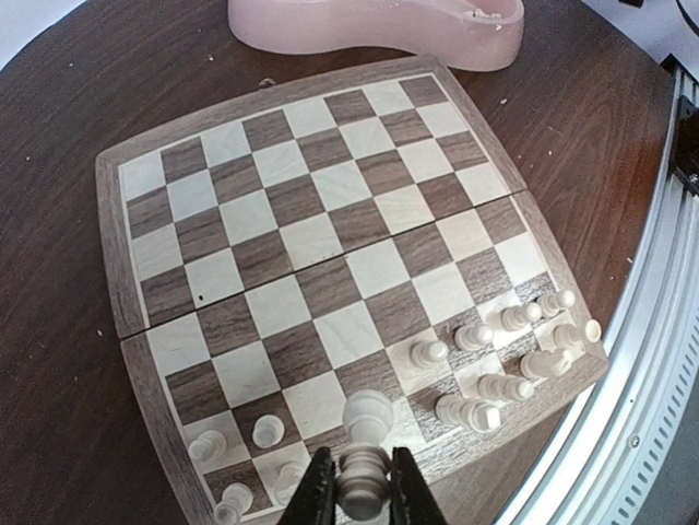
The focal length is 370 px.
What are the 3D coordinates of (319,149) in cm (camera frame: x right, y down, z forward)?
(-2.6, -8.2, 23.2)

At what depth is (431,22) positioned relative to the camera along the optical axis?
269 millimetres

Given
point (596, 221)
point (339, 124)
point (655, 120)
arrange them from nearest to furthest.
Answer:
point (339, 124) < point (596, 221) < point (655, 120)

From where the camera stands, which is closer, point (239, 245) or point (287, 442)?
point (287, 442)

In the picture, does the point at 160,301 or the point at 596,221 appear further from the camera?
the point at 596,221

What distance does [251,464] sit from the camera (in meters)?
0.175

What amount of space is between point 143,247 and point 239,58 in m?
0.197

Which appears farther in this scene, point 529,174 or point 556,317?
point 529,174

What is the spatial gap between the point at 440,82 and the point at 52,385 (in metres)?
0.372

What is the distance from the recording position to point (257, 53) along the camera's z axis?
28.6 cm

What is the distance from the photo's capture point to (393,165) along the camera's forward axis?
23.4cm

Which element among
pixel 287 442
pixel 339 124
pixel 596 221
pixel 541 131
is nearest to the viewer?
pixel 287 442

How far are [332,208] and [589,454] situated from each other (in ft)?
0.841

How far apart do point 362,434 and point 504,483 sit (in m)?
0.168

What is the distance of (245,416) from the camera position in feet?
0.598

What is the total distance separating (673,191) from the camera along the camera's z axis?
0.982 ft

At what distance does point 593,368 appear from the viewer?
210 mm

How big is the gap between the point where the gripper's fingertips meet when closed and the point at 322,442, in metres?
0.100

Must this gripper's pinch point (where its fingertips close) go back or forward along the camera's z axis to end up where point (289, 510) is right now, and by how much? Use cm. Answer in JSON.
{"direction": "back", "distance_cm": 3.0}

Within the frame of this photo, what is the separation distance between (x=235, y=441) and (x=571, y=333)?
0.681 ft

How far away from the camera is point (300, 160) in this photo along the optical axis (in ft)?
0.751

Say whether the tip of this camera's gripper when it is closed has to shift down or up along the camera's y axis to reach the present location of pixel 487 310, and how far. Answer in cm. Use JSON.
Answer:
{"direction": "up", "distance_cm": 3.1}

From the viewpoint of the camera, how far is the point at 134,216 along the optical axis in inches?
8.14

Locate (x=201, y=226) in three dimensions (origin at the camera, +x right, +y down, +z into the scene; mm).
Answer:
(-96, -28, 209)

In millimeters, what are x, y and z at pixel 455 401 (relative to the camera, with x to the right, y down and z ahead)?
(51, 67, 181)

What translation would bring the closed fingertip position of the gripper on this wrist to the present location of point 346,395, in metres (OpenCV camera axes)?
(-0.008, 0.013, 0.098)

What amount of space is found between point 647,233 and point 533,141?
5.70 inches
